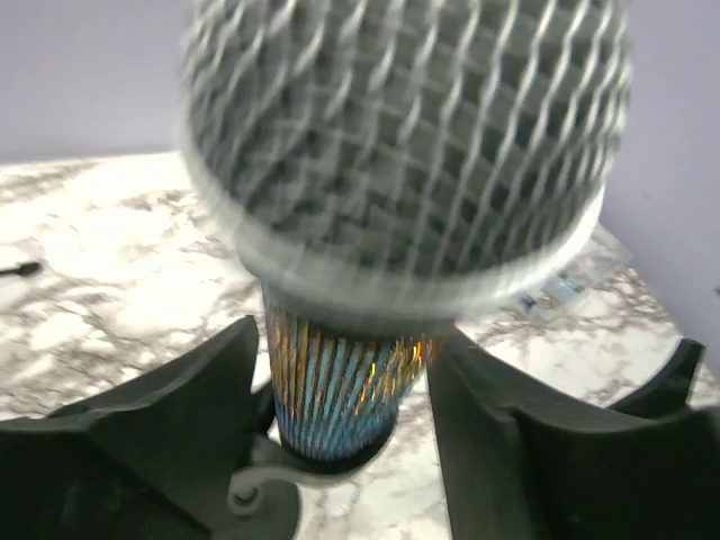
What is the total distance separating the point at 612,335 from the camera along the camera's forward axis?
0.656m

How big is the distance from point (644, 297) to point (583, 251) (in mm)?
120

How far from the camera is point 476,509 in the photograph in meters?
0.089

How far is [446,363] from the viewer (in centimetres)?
11.5

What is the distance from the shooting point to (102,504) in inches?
2.42

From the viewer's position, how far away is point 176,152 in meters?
0.650

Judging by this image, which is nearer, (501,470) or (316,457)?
(501,470)

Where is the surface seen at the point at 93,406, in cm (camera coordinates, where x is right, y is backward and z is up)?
(-4.7, -7.7, -2.3)

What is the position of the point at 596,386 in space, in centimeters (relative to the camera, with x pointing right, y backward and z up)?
(32.1, -60.0, -15.2)

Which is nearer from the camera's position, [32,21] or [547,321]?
[32,21]

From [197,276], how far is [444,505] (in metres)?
0.392

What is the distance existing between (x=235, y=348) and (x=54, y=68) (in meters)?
0.558

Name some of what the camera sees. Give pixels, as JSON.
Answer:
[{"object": "microphone", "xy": [394, 146]}]

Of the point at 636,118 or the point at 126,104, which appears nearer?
the point at 126,104

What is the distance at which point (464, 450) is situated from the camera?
0.323 feet

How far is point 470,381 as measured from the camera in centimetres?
9.2

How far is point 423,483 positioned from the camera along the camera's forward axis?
0.478m

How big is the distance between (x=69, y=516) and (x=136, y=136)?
659 millimetres
